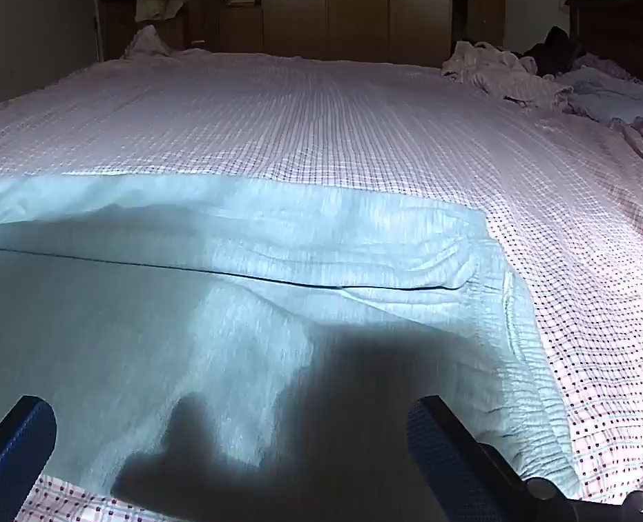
### distance from the surface at (x=231, y=485) to the surface at (x=86, y=9) (m)? Return JSON.
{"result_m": 3.95}

### Would you say the surface at (x=229, y=210) sits under 0.6 meters away from the camera? Return JSON.
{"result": true}

### Along the viewing direction, how far away is the surface at (x=86, y=9) (m)? Return JSON.
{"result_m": 2.79}

### The surface at (x=231, y=485) is how far from the camera (m)? Return JSON.
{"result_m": 0.16}

### Is the surface at (x=165, y=14) farther from the camera than the surface at (x=184, y=273)? Return JSON.
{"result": true}

### Is the surface at (x=205, y=32) out past 4.4 meters from the camera? Return JSON.
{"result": false}

### What's the length of the vector from the surface at (x=165, y=14) to the surface at (x=205, y=32) (m)? Return JSON.
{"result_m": 0.34}

